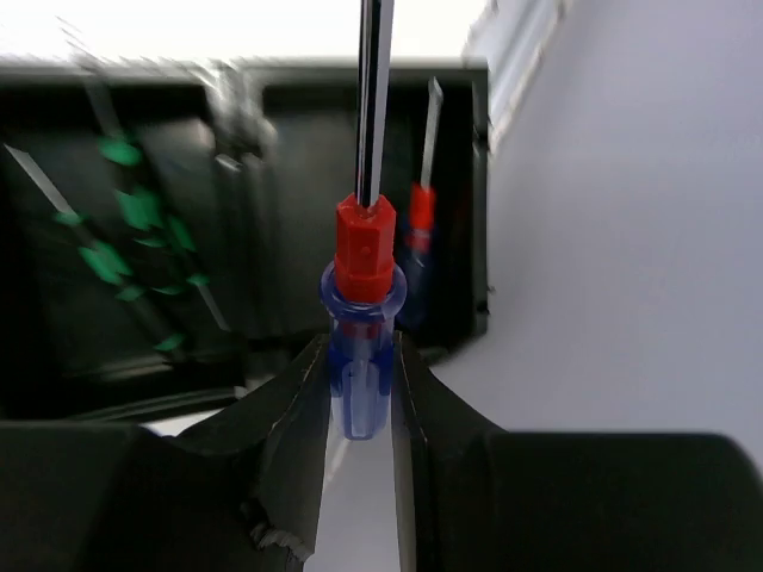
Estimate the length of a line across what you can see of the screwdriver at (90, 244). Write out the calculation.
Real size ~ 13.7 cm
Edges: (13, 148), (185, 361)
Size in the image = sqrt((185 - 13)**2 + (361 - 148)**2) = 274 px
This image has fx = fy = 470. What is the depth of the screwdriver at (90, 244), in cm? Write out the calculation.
Depth = focal length * real size / size in the image = 470 * 13.7 / 274 = 23.5 cm
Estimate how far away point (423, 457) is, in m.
0.061
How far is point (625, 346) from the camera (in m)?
0.201
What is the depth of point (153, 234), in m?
0.238
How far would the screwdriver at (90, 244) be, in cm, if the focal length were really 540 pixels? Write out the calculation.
Depth = focal length * real size / size in the image = 540 * 13.7 / 274 = 27.0 cm
